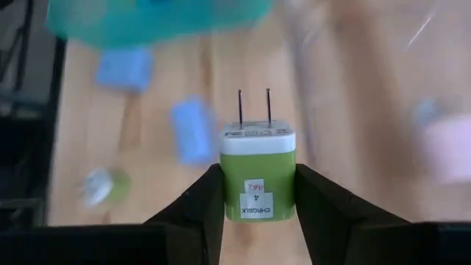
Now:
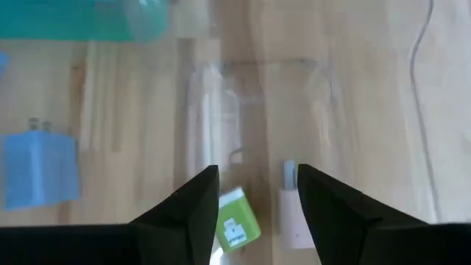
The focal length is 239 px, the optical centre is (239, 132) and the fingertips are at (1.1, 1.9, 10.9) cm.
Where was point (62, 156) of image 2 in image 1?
[206, 123]
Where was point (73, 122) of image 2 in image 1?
[207, 101]
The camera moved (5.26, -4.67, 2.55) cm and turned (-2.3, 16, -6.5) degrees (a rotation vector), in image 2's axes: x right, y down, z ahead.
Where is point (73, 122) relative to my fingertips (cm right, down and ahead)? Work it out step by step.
In image 1: (207, 101)
Lens distortion: small
Corrected for the turn = (207, 101) rotated by (2.3, -16, 6.5) degrees = (139, 81)
Parallax in x = 139 - 73 = 66 px
Pixels from centre = 139 - 239 = -100 px
Depth = (focal length × move right - pixels from centre × move ahead) / parallax = (239 × 5.26 - (-100) × 2.55) / 66 = (1257.14 - (-255)) / 66 = 1512.14 / 66 = 22.9 cm
Right of the camera = (x - centre x) × depth / focal length = (73 - 239) × 22.9 / 239 = -15.9 cm
Down from the camera = (y - centre y) × depth / focal length = (122 - 132) × 22.9 / 239 = -1.0 cm
Offset = (right, down, depth) - fingertips = (-15.9, -1.0, 22.9) - (1.1, 1.9, 10.9) = (-17.0, -2.9, 12.0) cm
Between the fingers? no
